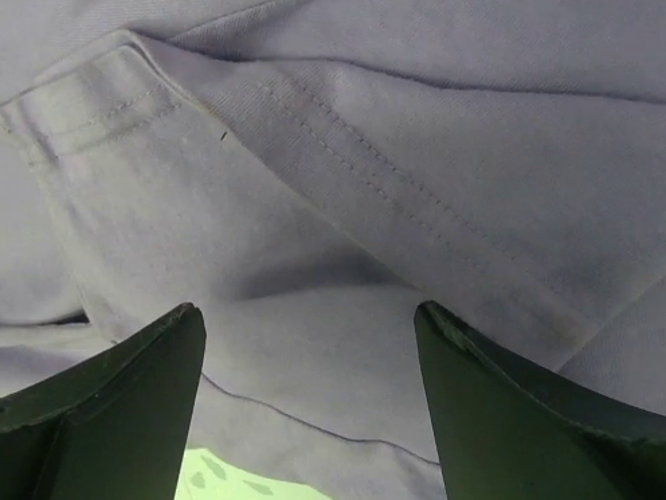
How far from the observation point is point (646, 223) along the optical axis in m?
0.119

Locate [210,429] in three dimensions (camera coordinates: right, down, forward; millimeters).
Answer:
(-50, 73, 212)

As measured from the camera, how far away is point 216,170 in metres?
0.147

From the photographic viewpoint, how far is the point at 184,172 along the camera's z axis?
150 mm

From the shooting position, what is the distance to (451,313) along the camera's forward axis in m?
0.137

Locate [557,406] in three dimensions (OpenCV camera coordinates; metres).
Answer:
(0.033, 0.023, 0.078)

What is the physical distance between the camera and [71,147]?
0.157 meters

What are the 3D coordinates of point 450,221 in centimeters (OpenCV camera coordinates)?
(3.0, -0.7, 13.8)

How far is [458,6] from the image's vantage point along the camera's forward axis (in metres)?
0.114

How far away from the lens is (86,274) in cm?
17.9

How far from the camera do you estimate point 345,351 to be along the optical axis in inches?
6.78

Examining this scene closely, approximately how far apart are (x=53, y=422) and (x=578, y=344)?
0.406 ft

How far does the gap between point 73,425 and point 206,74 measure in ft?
0.302

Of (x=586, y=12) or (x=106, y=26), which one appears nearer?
(x=586, y=12)

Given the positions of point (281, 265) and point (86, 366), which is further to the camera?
point (281, 265)

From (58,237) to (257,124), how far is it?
90mm

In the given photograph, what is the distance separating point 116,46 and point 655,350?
15.9 cm

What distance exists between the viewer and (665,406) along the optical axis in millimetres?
137

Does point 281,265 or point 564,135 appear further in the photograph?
point 281,265

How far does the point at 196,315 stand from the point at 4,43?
0.118 meters

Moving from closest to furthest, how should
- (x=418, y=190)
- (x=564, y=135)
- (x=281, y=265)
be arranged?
(x=564, y=135)
(x=418, y=190)
(x=281, y=265)

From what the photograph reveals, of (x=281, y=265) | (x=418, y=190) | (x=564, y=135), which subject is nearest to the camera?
(x=564, y=135)
